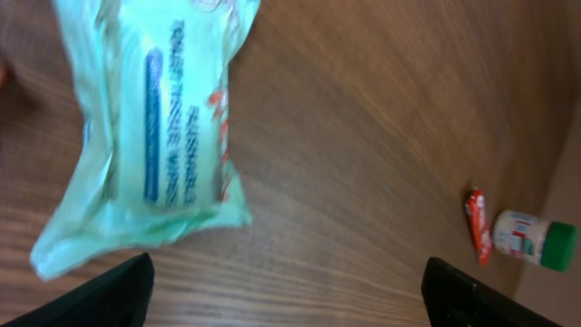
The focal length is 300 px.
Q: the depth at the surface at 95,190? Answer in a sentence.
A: The surface at 95,190 lies at roughly 9.4 centimeters from the camera.
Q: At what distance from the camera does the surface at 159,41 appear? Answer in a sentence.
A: From where the picture was taken, the surface at 159,41 is about 9.5 centimeters away.
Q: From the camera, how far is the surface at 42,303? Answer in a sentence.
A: The z-distance from the camera to the surface at 42,303 is 11.7 centimeters.
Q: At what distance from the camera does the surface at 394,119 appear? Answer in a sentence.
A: The depth of the surface at 394,119 is 24.1 centimeters.
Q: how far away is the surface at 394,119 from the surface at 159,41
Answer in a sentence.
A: Going straight from the surface at 159,41 to the surface at 394,119 covers 19.5 centimeters.
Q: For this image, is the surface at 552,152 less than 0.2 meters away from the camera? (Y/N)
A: N
